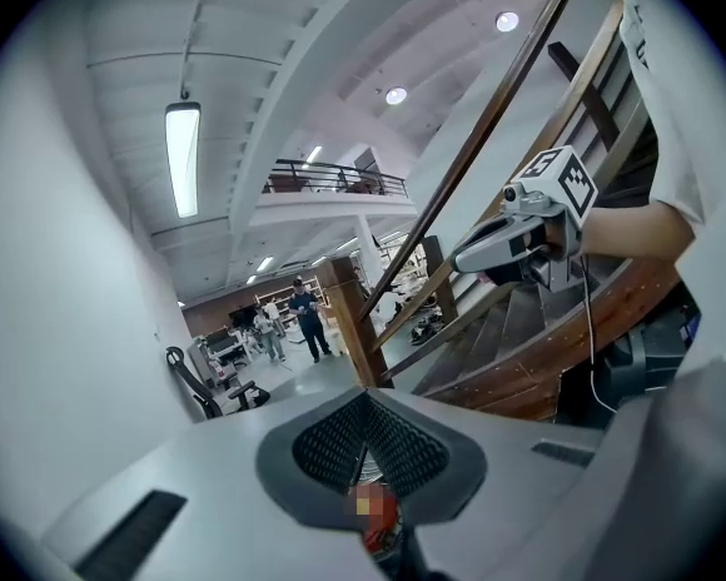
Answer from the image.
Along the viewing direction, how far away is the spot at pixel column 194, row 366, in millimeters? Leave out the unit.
1869

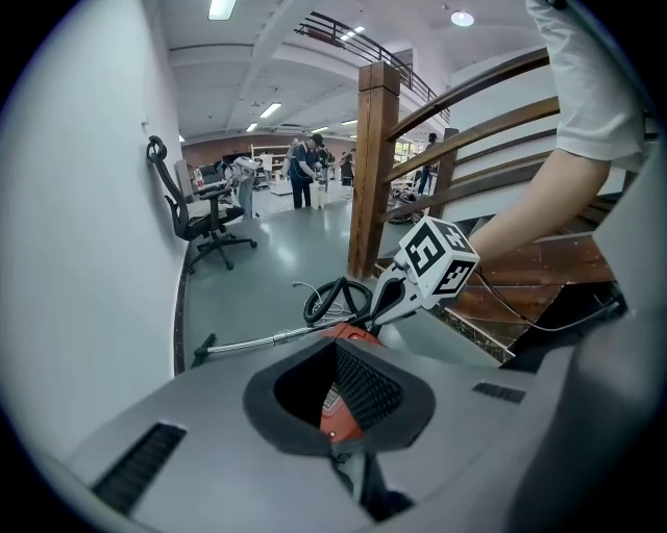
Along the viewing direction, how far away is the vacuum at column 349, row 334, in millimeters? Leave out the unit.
353

